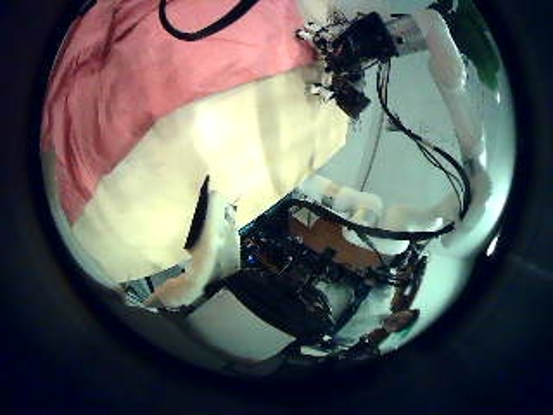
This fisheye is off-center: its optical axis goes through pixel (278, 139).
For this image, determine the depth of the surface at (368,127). 945 mm
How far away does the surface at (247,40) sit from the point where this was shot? 157 mm
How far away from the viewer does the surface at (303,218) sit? 1301 mm
